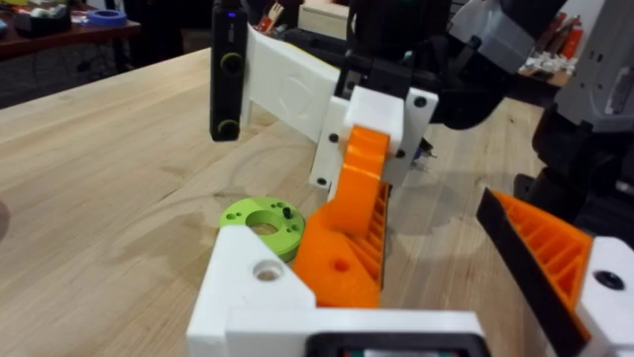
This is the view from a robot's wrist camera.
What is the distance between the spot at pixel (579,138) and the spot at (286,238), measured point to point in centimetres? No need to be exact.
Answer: 32 cm.
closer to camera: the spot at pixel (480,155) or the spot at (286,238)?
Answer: The spot at (286,238).
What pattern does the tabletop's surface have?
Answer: Wood grain
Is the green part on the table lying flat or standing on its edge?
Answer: Lying flat
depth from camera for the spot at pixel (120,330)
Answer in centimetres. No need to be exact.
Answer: 28 cm.
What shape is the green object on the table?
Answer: A round ring
